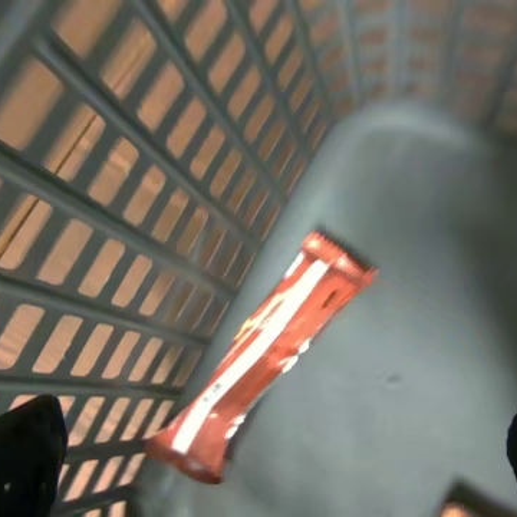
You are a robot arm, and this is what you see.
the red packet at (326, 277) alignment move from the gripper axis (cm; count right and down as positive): [3, 7]
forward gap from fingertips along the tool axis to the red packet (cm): 20
